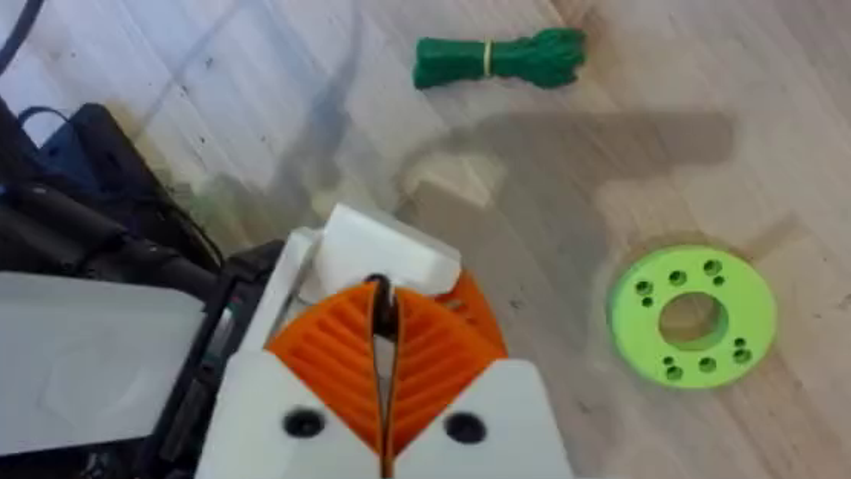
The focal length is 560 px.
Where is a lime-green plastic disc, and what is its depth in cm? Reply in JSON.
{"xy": [703, 361], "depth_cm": 34.7}
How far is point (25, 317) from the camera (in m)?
0.16
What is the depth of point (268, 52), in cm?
37.7
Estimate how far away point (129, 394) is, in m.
0.20
